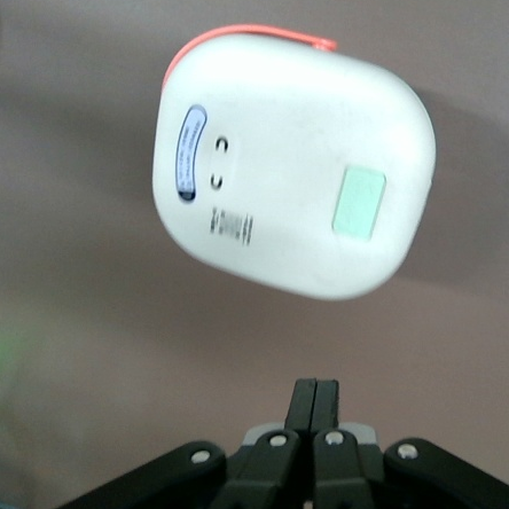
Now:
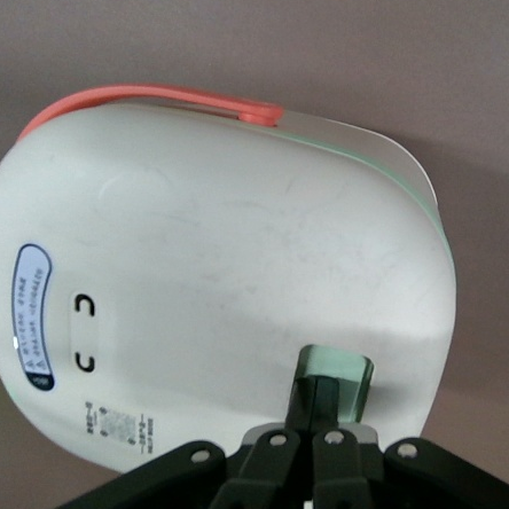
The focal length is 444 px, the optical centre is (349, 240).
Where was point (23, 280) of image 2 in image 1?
[187, 129]
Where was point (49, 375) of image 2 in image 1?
[193, 191]
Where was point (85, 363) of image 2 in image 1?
[216, 182]
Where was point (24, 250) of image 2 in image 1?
[191, 109]
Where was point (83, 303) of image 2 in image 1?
[221, 143]
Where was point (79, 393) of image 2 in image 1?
[209, 203]
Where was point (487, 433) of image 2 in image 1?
[463, 321]
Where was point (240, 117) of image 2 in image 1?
[313, 45]
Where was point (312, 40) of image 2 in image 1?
[348, 16]
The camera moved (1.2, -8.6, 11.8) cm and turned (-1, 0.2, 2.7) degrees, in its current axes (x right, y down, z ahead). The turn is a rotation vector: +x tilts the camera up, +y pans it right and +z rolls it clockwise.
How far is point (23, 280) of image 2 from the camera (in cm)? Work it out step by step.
Match in image 1: (187, 129)
Lens distortion: small
Corrected for the turn = (187, 129) rotated by (1, -0.2, -2.7) degrees = (179, 128)
Disparity in x = 179 - 23 = 156 px
Pixels from centre = 179 - 349 = -170 px
Depth = (focal length * move right - pixels from centre * move ahead) / disparity = (444 * 1.2 - (-170) * 11.8) / 156 = (532.8 - (-2006)) / 156 = 2538.8 / 156 = 16.3 cm
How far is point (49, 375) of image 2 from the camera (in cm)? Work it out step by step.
Match in image 1: (193, 191)
Lens distortion: small
Corrected for the turn = (193, 191) rotated by (1, -0.2, -2.7) degrees = (189, 191)
Disparity in y = 191 - 375 = -184 px
Pixels from centre = 191 - 240 = -49 px
Depth = (focal length * move down - pixels from centre * move ahead) / disparity = (444 * (-8.6) - (-49) * 11.8) / (-184) = (-3818.4 - (-578.2)) / (-184) = -3240.2 / (-184) = 17.6 cm
